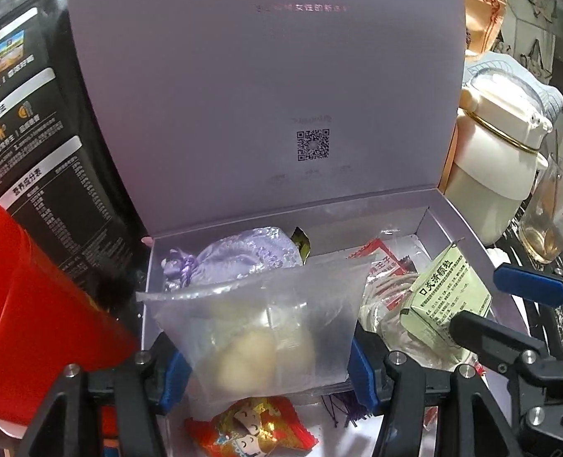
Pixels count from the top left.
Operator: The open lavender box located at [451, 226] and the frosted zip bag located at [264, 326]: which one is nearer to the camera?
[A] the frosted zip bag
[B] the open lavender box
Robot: A
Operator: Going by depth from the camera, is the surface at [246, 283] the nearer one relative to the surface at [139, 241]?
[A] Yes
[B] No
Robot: A
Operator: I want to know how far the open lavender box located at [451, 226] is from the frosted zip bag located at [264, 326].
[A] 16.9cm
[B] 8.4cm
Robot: A
